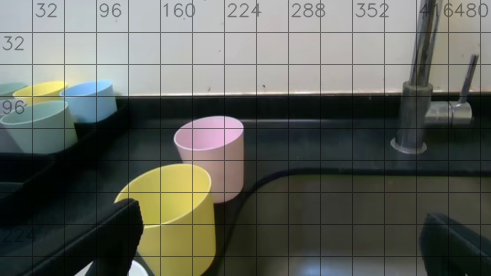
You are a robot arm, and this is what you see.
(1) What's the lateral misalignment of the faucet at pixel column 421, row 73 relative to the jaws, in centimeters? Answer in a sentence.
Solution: The left/right displacement of the faucet at pixel column 421, row 73 relative to the tool tip is 17.2 cm to the right.
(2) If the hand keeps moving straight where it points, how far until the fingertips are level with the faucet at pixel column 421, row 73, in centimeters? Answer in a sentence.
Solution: The forward distance from the fingertips along the gripper's pointing direction to the faucet at pixel column 421, row 73 is 28.1 cm.
